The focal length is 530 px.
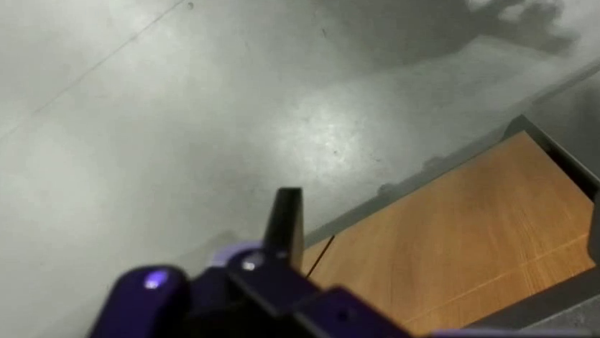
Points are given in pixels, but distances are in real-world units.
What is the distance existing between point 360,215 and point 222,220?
36.4 cm

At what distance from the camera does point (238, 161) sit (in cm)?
135.6

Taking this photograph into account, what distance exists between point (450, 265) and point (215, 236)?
3.015ft

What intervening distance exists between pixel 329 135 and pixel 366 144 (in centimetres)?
9.4

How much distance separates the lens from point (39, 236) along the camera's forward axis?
155.8 centimetres

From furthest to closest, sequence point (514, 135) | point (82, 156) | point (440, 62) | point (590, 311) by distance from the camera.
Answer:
point (82, 156) > point (440, 62) > point (514, 135) > point (590, 311)

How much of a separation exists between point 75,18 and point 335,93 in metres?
0.694

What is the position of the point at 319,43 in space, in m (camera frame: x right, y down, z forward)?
(0.047, -0.297, 1.237)

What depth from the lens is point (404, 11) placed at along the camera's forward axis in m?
1.168

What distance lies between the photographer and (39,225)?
155.1 cm

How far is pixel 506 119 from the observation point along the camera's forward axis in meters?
1.155

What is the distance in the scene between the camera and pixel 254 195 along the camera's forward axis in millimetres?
1363

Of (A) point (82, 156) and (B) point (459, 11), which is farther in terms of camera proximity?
(A) point (82, 156)

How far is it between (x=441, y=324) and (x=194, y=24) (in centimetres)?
105.0

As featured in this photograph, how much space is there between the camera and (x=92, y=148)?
1.456 metres

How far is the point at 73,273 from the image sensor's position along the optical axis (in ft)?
5.099

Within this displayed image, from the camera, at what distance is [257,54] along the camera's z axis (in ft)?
4.211

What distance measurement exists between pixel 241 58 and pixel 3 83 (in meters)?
0.673

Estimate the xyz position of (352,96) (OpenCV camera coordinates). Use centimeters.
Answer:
(12.6, -17.2, 124.3)

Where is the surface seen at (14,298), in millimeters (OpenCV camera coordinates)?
(-819, 371, 1626)

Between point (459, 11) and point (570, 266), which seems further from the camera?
point (459, 11)

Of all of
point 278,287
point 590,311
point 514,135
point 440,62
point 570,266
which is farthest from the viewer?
point 440,62
